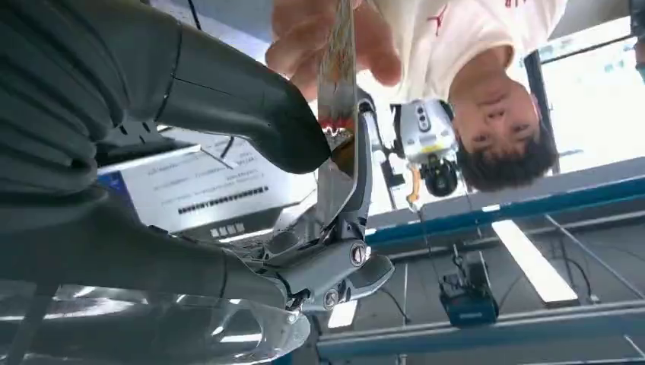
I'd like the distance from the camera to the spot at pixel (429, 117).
1802 millimeters
